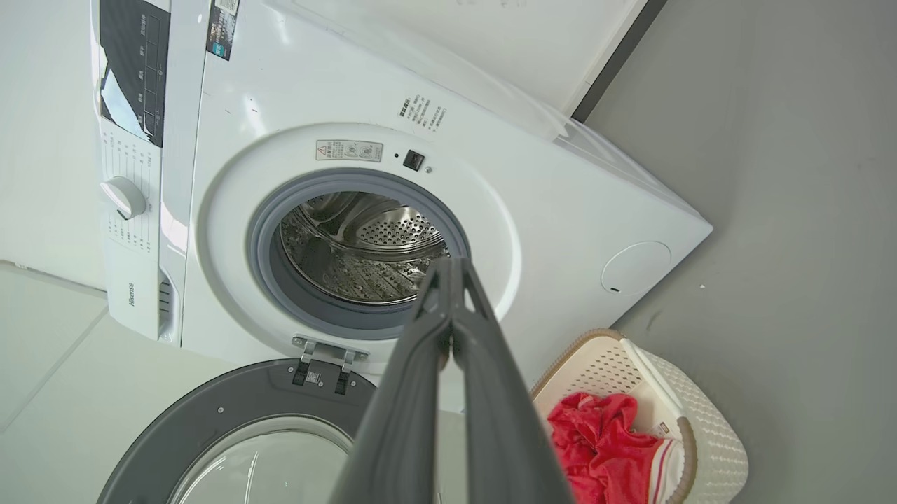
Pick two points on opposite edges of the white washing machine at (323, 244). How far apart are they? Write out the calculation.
Actual size ≈ 91.6 cm
Opposite edges: (104, 249), (706, 236)
Apparent size = sqrt((706 - 104)^2 + (249 - 236)^2) = 602 px
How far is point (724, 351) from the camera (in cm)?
48.3
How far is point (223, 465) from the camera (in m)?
0.503
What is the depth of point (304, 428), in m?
0.564
